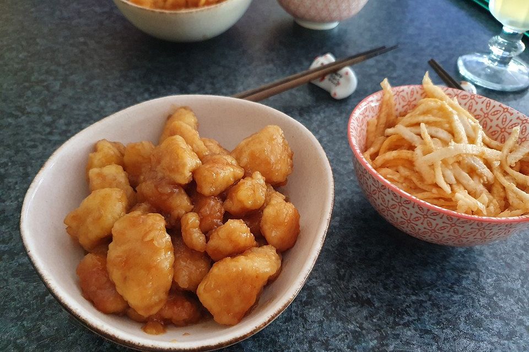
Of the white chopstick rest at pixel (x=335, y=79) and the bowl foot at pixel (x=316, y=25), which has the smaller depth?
the white chopstick rest
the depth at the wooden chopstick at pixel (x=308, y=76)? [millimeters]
471 mm
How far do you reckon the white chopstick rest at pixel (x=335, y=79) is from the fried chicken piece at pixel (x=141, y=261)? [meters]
0.264 m
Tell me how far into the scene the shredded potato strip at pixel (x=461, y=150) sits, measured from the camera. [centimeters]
36.5 cm
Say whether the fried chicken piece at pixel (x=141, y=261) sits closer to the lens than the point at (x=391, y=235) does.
yes
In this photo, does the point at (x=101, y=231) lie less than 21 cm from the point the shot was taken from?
no
